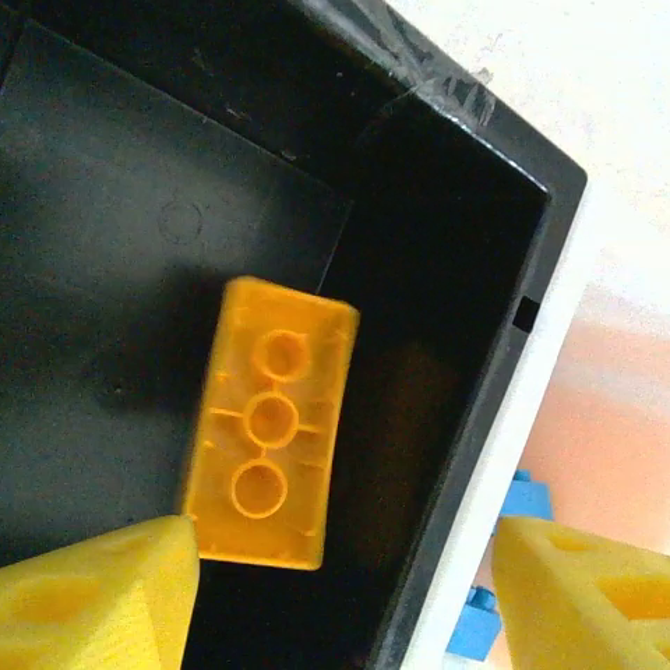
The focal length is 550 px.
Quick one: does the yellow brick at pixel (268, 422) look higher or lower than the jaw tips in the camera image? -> higher
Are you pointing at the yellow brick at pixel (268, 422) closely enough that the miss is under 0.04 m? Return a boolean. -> true
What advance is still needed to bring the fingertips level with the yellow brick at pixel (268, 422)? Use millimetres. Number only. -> 36
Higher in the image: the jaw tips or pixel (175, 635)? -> the jaw tips
